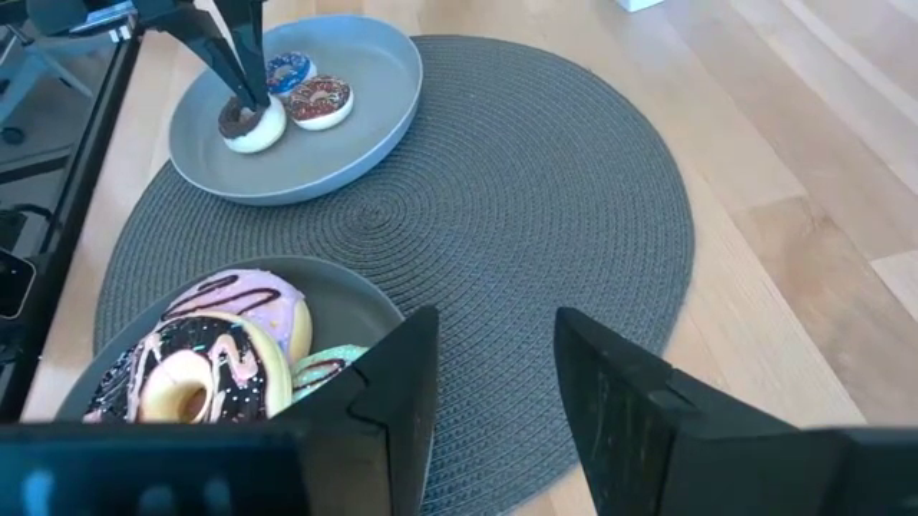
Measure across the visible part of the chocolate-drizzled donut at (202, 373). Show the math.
True size ≈ 7.3 cm
Opposite edges: (112, 367), (286, 367)
Size in the image = 286 - 112 = 174 px
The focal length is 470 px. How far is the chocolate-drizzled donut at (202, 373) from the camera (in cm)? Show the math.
Distance = focal length × true size / size in the image = 470 × 7.3 / 174 = 19.7 cm
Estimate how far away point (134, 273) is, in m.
0.30
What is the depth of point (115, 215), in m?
0.34
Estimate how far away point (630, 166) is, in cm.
28.6
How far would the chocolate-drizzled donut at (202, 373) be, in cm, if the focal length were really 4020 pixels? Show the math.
Distance = focal length × true size / size in the image = 4020 × 7.3 / 174 = 168.7 cm
